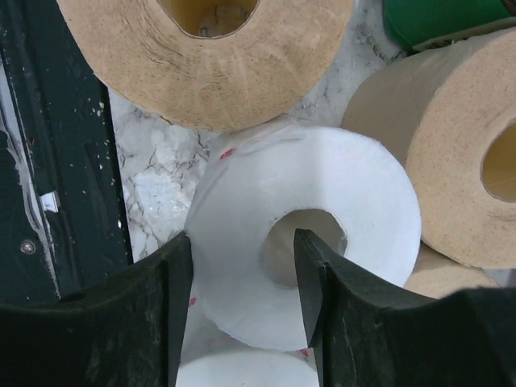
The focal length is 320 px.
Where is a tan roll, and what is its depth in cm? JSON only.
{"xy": [230, 82], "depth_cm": 12.7}
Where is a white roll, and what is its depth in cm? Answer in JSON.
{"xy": [284, 175], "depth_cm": 12.9}
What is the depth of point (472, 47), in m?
0.132
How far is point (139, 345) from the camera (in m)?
0.075
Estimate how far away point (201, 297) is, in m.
0.142
